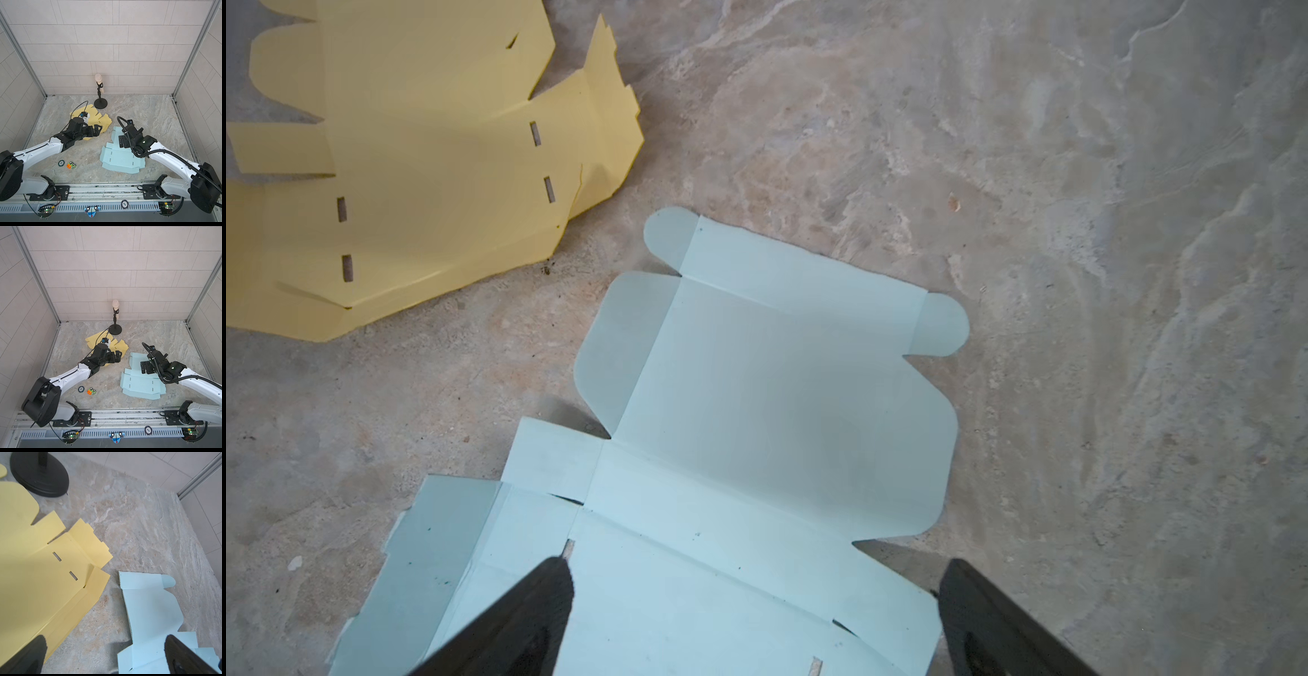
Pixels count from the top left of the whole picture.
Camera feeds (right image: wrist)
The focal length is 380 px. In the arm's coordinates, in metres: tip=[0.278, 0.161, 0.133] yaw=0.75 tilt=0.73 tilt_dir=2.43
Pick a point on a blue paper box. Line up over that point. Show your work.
Blue paper box: at (753, 410)
Going straight down, the gripper lands at: (763, 520)
Offset right in the image ≈ -0.006 m
Offset up in the image ≈ 0.056 m
Image right, in the arm's axes = (cos(yaw), sin(yaw)) = (cos(0.75), sin(0.75)) = (0.732, 0.682)
Image up, in the arm's axes = (-sin(yaw), cos(yaw)) = (-0.682, 0.732)
Move = offset right × image right + offset up × image up = -0.006 × (0.732, 0.682) + 0.056 × (-0.682, 0.732) = (-0.043, 0.037) m
New position = tip + move = (0.278, 0.161) + (-0.043, 0.037) = (0.235, 0.198) m
Length of the move = √((-0.043)² + 0.037²) = 0.057 m
Already lined up (within 0.02 m)? 0.057 ≥ 0.02, so no
